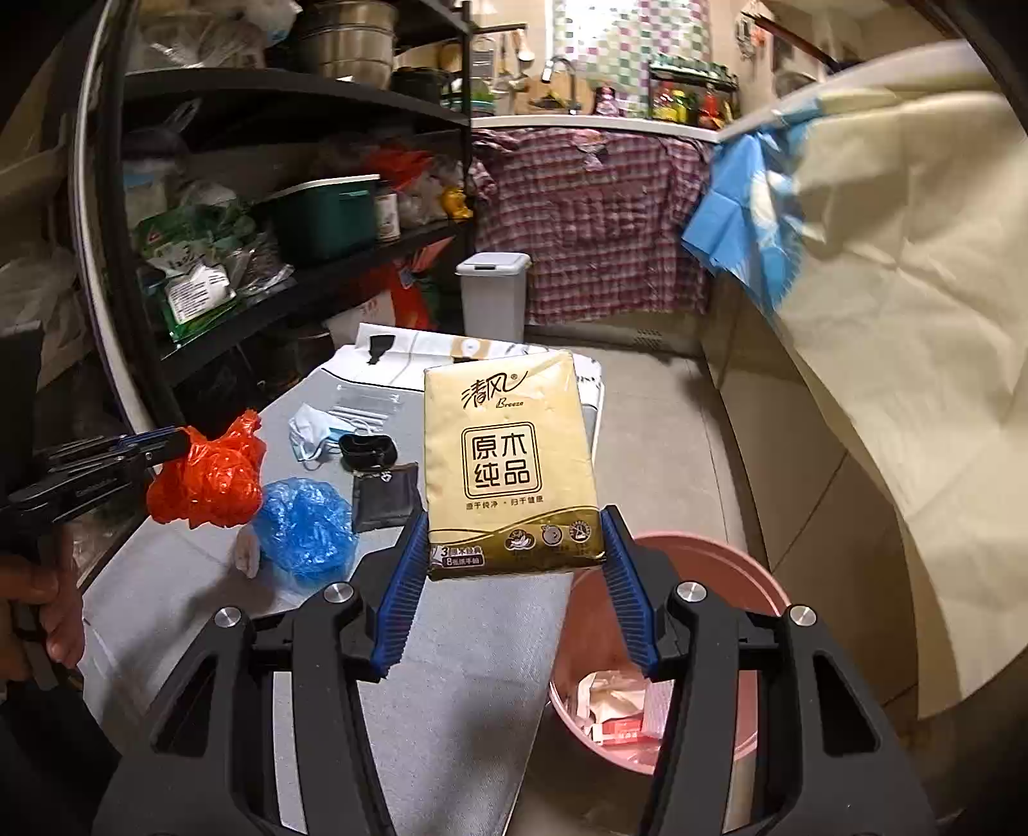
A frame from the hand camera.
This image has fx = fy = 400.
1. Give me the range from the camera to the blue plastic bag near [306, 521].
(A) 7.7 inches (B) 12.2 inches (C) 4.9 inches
(B) 12.2 inches
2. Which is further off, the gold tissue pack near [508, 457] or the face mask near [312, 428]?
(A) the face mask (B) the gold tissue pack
(A) the face mask
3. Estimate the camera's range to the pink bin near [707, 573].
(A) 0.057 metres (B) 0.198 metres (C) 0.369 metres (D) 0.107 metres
(C) 0.369 metres
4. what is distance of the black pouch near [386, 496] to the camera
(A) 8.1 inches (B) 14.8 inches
(B) 14.8 inches
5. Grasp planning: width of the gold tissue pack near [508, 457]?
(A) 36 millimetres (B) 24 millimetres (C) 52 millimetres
(C) 52 millimetres
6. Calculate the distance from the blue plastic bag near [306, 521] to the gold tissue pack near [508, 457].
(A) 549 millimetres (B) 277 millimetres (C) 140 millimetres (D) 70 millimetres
(B) 277 millimetres
